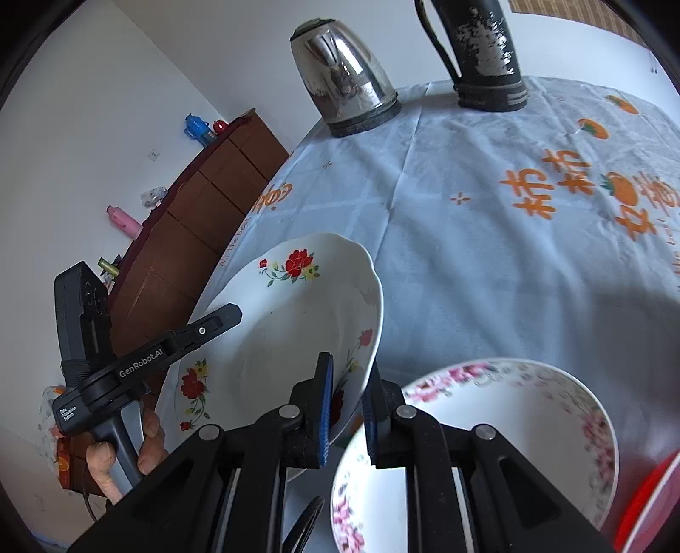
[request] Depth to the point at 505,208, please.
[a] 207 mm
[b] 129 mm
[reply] a
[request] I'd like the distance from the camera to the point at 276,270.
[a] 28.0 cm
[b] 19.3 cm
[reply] b
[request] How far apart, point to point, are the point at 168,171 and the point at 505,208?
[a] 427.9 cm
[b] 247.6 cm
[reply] b
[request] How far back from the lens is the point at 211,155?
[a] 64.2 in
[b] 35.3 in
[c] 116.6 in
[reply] a
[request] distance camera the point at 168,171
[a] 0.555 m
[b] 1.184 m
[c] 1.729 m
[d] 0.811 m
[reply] c
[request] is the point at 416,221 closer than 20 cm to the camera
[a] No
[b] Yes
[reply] a
